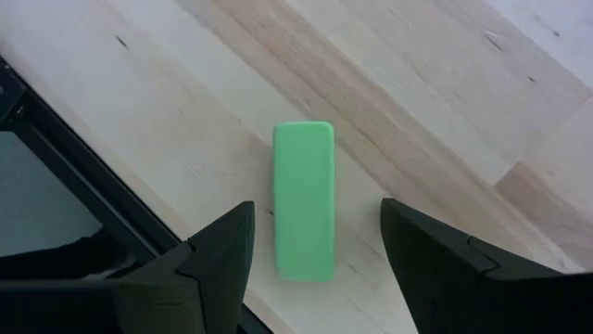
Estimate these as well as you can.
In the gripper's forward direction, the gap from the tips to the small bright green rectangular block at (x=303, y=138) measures 6 mm.
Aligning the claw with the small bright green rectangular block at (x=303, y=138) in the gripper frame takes 7 mm left and 27 mm up.
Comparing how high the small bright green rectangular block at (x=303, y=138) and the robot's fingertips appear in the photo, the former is higher.
